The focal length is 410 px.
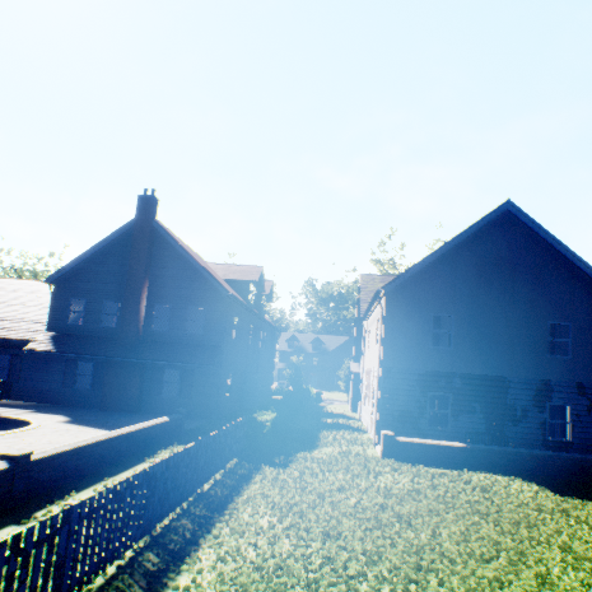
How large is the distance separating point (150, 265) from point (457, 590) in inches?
850

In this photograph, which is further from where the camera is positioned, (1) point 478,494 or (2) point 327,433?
(2) point 327,433

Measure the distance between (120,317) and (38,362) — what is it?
527cm

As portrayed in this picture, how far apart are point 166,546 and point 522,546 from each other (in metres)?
6.81

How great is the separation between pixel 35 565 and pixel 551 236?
20204mm

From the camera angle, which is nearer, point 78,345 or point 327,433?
point 327,433

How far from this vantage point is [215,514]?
8.13 m

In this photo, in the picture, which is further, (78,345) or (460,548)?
(78,345)

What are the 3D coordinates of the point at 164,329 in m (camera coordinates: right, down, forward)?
(-9.30, 2.45, 29.08)

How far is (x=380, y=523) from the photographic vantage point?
27.5ft

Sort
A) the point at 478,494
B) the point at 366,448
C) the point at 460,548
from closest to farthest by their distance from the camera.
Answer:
the point at 460,548, the point at 478,494, the point at 366,448

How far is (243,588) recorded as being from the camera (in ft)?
18.1

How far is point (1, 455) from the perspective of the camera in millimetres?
8054

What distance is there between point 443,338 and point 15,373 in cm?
2404

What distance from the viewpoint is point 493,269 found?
60.2 ft

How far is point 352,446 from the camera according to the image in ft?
55.6

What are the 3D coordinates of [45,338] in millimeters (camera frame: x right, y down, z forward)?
(-13998, 2427, 22939)

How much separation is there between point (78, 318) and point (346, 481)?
21.3m

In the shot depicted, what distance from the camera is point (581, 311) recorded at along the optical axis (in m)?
17.7

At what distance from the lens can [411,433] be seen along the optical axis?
1734cm

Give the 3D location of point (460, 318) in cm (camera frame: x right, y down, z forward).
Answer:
(737, 108, 1807)

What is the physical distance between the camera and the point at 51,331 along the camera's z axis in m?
23.5

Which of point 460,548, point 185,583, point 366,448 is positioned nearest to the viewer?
point 185,583
